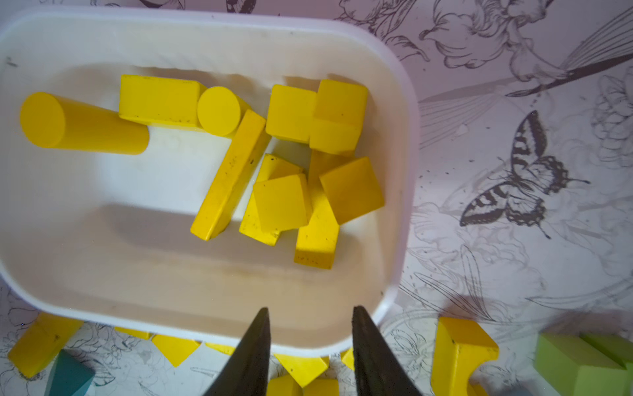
The actual distance between the spot at (229, 247) and the spot at (455, 367) is close to 188mm.
The actual distance between the spot at (281, 111) and the spot at (79, 217) is close to 181mm.
The actual distance between the spot at (569, 140) and the spot at (292, 194) is close to 205mm.
From the viewpoint of this photo, the spot at (292, 194) is 135mm away.
